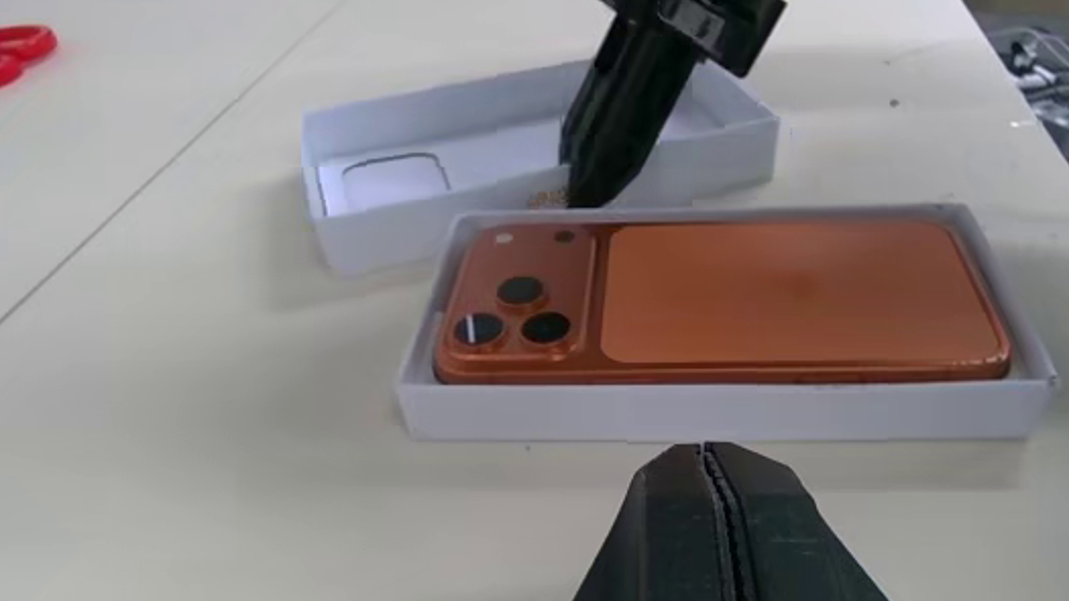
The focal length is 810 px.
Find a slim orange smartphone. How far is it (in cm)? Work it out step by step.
Position in the image: (915, 322)
Endpoints: (448, 303), (990, 299)
Apparent size = sqrt((990 - 448)^2 + (303 - 299)^2) = 542 px
Physical size: about 15.5 cm
Distance = focal length * physical size / apparent size = 810 * 15.5 / 542 = 23.2 cm
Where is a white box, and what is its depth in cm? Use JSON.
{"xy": [923, 410], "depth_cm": 21.2}
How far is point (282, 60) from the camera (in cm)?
45.2
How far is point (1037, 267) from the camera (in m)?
0.28
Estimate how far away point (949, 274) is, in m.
0.24
